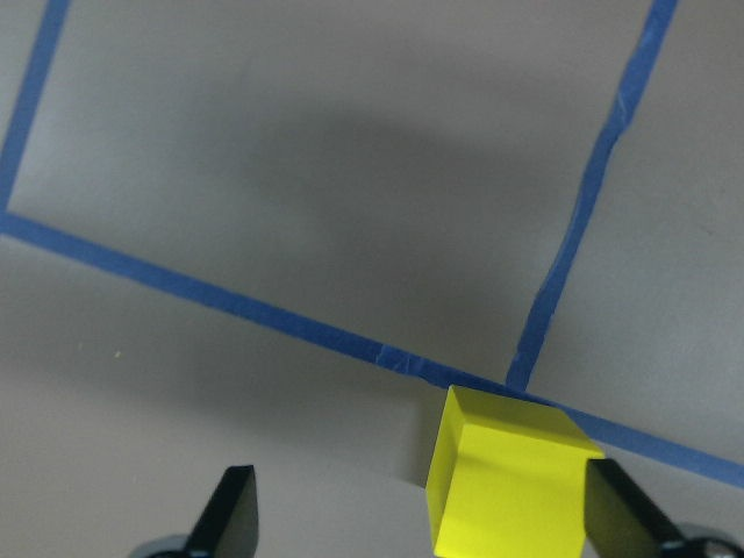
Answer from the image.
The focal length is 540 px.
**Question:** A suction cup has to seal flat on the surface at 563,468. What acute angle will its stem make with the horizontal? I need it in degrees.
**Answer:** 89

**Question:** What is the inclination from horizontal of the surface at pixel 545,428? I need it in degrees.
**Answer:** 89

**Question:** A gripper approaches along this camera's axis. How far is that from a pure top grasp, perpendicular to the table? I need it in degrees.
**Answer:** 4

